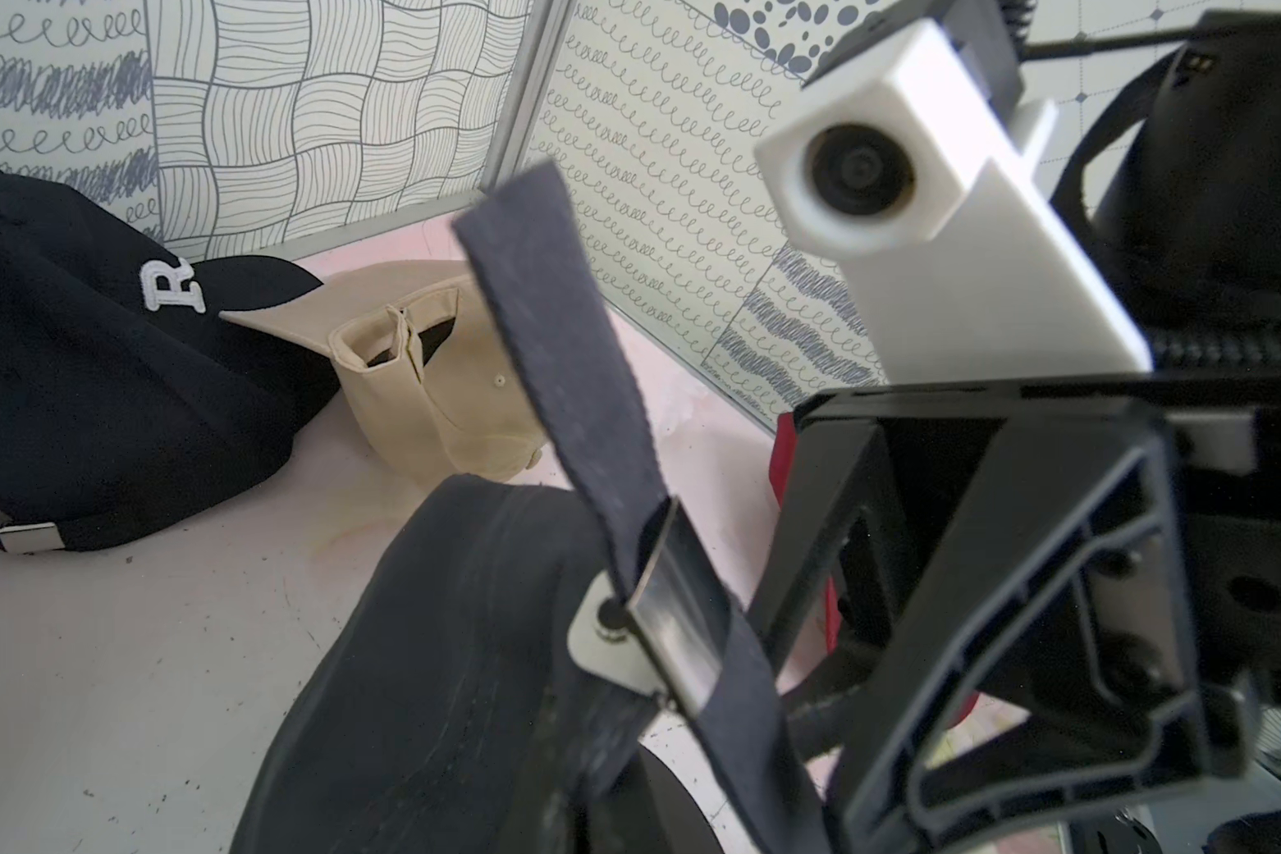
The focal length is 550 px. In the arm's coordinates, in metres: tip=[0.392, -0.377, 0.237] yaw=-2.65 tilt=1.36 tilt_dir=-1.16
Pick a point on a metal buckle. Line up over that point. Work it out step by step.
Metal buckle: at (673, 598)
Going straight down, the gripper lands at: (581, 699)
Offset right in the picture: about -0.002 m
Offset up in the picture: about -0.004 m
Picture right, in the arm's axes = (cos(yaw), sin(yaw)) = (cos(-2.65), sin(-2.65)) = (-0.882, -0.472)
Picture up, in the arm's axes = (-sin(yaw), cos(yaw)) = (0.472, -0.882)
Move = offset right * picture right + offset up * picture up = -0.002 * (-0.882, -0.472) + (-0.004) * (0.472, -0.882) = (0.000, 0.004) m
Target = tip + move = (0.392, -0.377) + (0.000, 0.004) = (0.392, -0.373) m
Length of the move = sqrt(0.000^2 + 0.004^2) = 0.004 m
Already lined up (within 0.02 m)? 0.004 < 0.02, so yes
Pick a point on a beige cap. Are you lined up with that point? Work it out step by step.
Beige cap: at (418, 368)
Going straight down, the gripper lands at: (581, 699)
Offset right in the picture: about -0.049 m
Offset up in the picture: about 0.174 m
Picture right, in the arm's axes = (cos(yaw), sin(yaw)) = (cos(-2.65), sin(-2.65)) = (-0.882, -0.472)
Picture up, in the arm's axes = (-sin(yaw), cos(yaw)) = (0.472, -0.882)
Move = offset right * picture right + offset up * picture up = -0.049 * (-0.882, -0.472) + 0.174 * (0.472, -0.882) = (0.125, -0.130) m
Target = tip + move = (0.392, -0.377) + (0.125, -0.130) = (0.517, -0.507) m
Length of the move = sqrt(0.125^2 + (-0.130)^2) = 0.180 m
Lined up (within 0.02 m)? 0.180 >= 0.02, so no
